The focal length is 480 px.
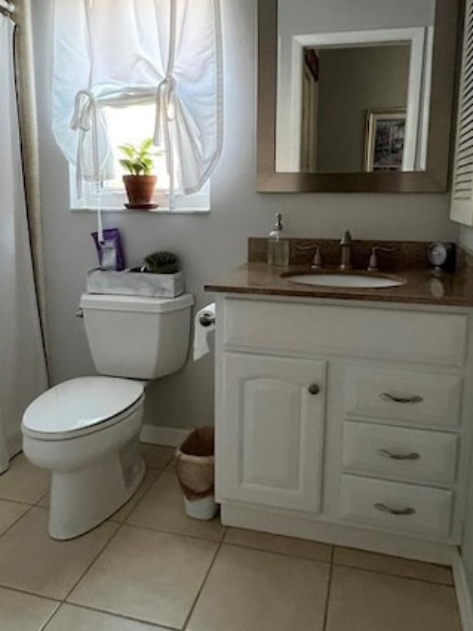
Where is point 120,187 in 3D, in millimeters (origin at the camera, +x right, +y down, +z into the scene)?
(-509, -574, 2061)

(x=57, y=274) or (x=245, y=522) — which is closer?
(x=245, y=522)

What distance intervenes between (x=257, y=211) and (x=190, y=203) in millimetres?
292

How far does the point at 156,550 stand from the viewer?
1659 mm

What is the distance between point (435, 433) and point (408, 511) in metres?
0.28

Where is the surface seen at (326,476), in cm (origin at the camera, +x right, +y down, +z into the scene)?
(29, 51, 160)

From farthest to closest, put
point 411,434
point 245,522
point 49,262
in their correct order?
point 49,262 > point 245,522 > point 411,434

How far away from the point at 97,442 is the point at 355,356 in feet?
2.89

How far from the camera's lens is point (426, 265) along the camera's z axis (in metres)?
1.82

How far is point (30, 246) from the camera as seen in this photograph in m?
2.16

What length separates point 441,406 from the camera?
1.44 meters

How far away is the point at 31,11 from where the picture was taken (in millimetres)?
1949

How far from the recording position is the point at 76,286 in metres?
2.21

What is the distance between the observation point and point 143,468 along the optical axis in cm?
205

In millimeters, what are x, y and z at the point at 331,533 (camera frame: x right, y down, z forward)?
(318, 724, 1689)

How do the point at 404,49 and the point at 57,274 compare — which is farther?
the point at 57,274

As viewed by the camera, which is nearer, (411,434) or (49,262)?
(411,434)

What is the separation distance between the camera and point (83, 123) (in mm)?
1943

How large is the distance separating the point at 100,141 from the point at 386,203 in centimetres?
120

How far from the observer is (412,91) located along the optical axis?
1.69 metres

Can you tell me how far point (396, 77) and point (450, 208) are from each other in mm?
518

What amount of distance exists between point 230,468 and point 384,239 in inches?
40.3

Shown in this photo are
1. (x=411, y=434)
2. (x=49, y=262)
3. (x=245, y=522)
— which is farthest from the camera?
(x=49, y=262)
